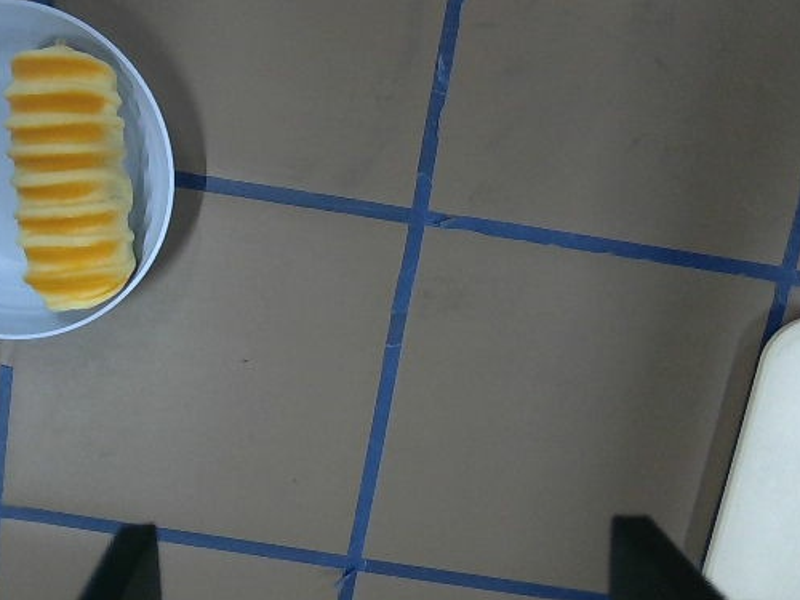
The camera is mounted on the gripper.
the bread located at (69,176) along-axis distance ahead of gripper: 26.9 centimeters
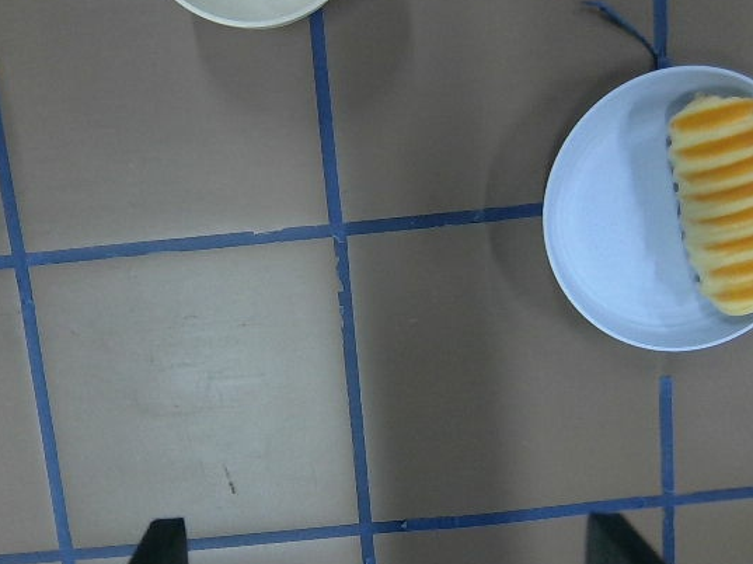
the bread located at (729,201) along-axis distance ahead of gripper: 29.0 centimeters
